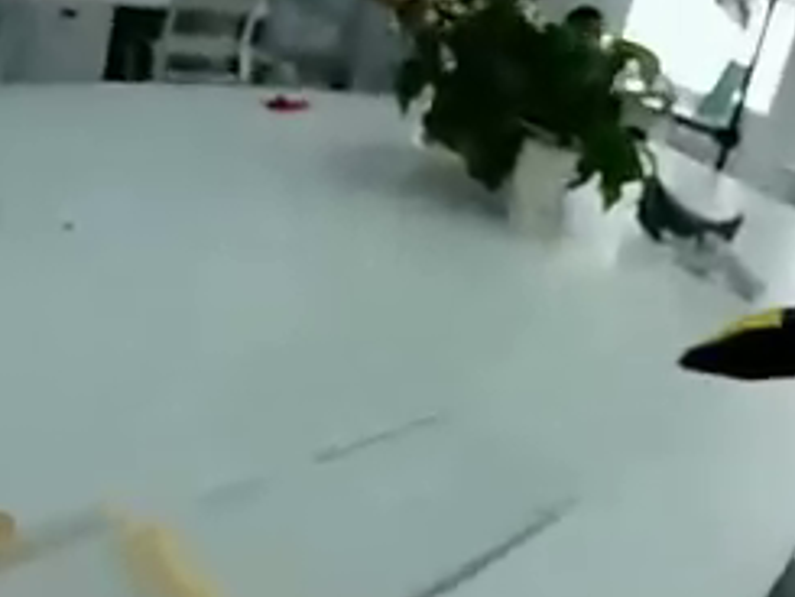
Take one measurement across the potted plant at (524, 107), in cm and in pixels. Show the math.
True span ≈ 34.4 cm
Endpoints: (410, 50), (648, 169)
Span in pixels = sqrt((648 - 410)^2 + (169 - 50)^2) = 266 px
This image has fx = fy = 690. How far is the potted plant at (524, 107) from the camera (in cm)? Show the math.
Distance from the camera = focal length * true span / span in pixels = 690 * 34.4 / 266 = 89.2 cm
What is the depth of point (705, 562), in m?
0.394
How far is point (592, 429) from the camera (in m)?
0.501
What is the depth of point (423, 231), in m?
0.773
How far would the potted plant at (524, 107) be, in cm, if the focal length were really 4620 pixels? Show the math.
Distance from the camera = focal length * true span / span in pixels = 4620 * 34.4 / 266 = 597.5 cm
